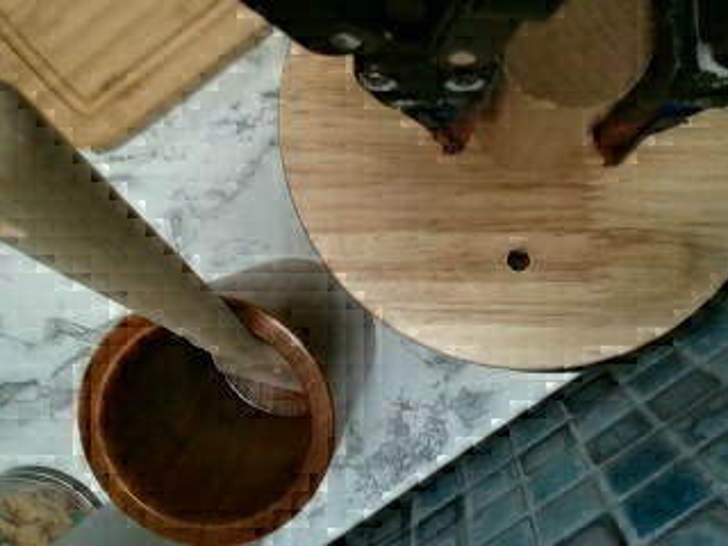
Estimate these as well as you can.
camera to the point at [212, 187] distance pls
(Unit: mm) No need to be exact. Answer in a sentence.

The camera sees the point at [212, 187] at a depth of 389 millimeters.

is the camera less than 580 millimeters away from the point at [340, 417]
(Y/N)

Y

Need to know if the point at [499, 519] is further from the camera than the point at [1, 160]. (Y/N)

Y

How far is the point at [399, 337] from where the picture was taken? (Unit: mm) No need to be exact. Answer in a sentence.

The range from the camera to the point at [399, 337] is 385 millimeters.

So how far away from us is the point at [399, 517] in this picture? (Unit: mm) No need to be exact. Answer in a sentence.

The image puts the point at [399, 517] at a depth of 395 millimeters.

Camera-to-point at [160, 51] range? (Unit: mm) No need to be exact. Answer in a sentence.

The range from the camera to the point at [160, 51] is 365 millimeters.

